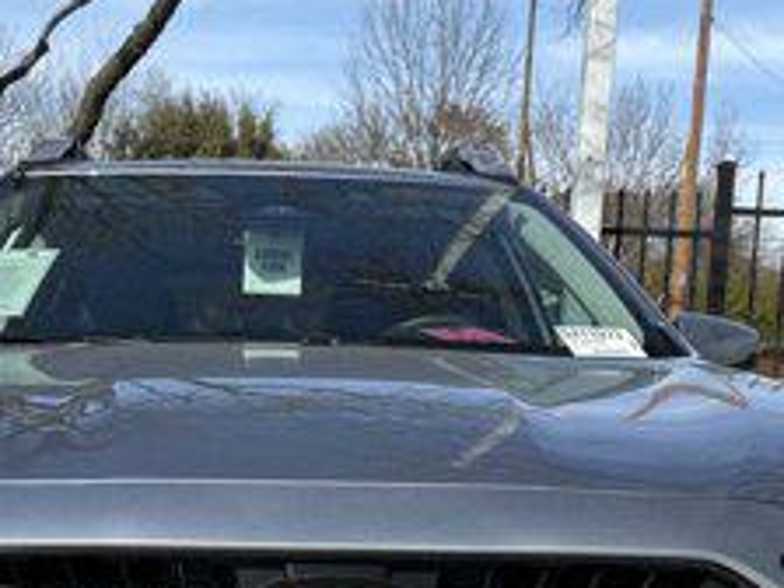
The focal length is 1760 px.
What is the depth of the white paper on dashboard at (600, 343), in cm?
372.7
